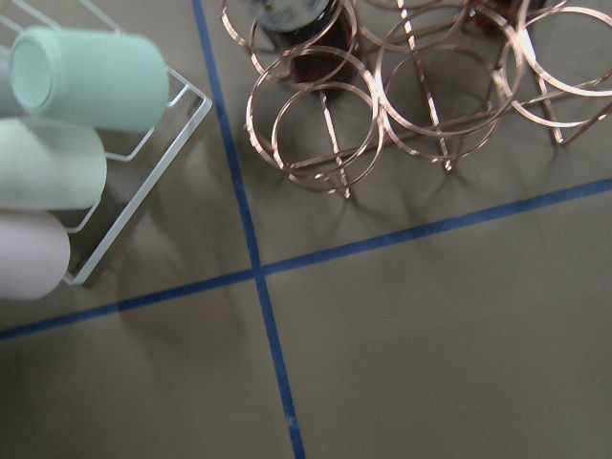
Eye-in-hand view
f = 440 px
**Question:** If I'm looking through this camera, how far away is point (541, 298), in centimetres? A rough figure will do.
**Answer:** 35

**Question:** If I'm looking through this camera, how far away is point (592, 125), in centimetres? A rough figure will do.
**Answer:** 35

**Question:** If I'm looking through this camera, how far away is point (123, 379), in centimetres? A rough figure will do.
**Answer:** 43

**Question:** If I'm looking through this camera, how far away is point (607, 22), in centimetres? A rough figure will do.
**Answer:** 36

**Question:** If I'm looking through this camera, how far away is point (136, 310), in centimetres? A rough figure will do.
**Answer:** 43

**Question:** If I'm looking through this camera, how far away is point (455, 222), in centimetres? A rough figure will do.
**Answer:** 37

